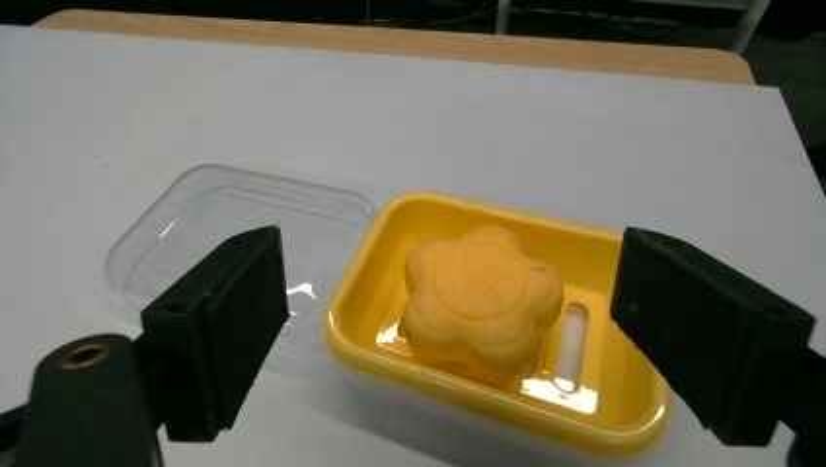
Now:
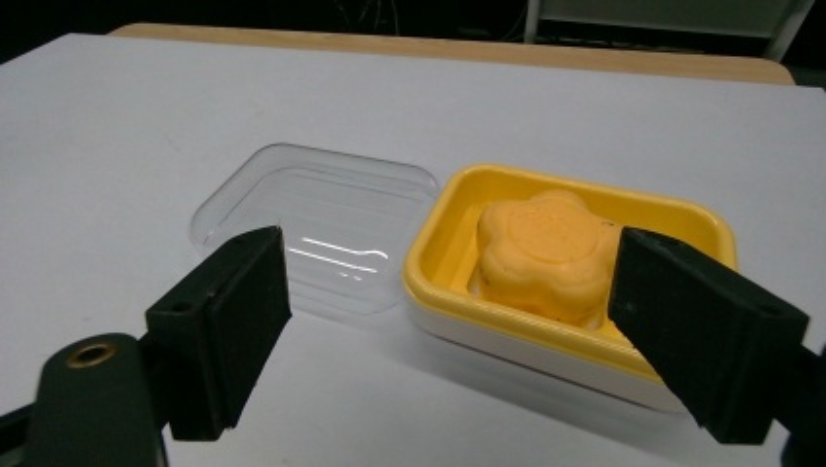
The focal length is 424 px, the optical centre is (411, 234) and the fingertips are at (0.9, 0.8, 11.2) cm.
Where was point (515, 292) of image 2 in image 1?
[438, 349]
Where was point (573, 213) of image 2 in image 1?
[503, 256]
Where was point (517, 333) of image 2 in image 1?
[438, 397]
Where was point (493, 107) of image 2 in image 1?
[443, 113]
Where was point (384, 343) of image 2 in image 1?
[311, 394]
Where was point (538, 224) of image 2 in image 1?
[465, 271]
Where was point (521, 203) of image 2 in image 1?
[449, 244]
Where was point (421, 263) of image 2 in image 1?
[342, 315]
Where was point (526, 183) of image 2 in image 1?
[462, 214]
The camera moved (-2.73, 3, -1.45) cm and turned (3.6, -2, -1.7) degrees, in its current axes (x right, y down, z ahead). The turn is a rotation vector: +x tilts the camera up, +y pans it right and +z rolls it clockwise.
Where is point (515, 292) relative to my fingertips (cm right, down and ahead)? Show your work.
In image 1: (438, 349)
Lens distortion: small
Without the rotation = (438, 349) rotated by (-3.6, 2, 1.7) degrees = (450, 379)
Shift in y = 379 - 292 = 87 px
Pixels from centre = 379 - 234 = 145 px
Depth = (focal length · move down - pixels from centre · move ahead) / shift = (424 · 3 - 145 · (-1.45)) / 87 = (1272 - (-210.25)) / 87 = 1482.25 / 87 = 17.0 cm
Right of the camera = (x - centre x) · depth / focal length = (515 - 411) · 17.0 / 424 = 4.2 cm
Down from the camera = (y - centre y) · depth / focal length = (292 - 234) · 17.0 / 424 = 2.3 cm
Offset = (right, down, depth) - fingertips = (4.2, 2.3, 17.0) - (0.9, 0.8, 11.2) = (3.3, 1.5, 5.8) cm
Would the fingertips close on that exact spot? no
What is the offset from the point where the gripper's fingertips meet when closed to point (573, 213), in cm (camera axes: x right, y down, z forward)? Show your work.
In image 1: (503, 256)
Lens distortion: small
Without the rotation = (503, 256) rotated by (-3.6, 2, 1.7) degrees = (518, 286)
Shift in y = 286 - 213 = 73 px
Pixels from centre = 286 - 234 = 52 px
Depth = (focal length · move down - pixels from centre · move ahead) / shift = (424 · 3 - 52 · (-1.45)) / 73 = (1272 - (-75.4)) / 73 = 1347.4 / 73 = 18.5 cm
Right of the camera = (x - centre x) · depth / focal length = (573 - 411) · 18.5 / 424 = 7.1 cm
Down from the camera = (y - centre y) · depth / focal length = (213 - 234) · 18.5 / 424 = -0.9 cm
Offset = (right, down, depth) - fingertips = (7.1, -0.9, 18.5) - (0.9, 0.8, 11.2) = (6.2, -1.7, 7.3) cm
Would the fingertips close on that exact spot? no
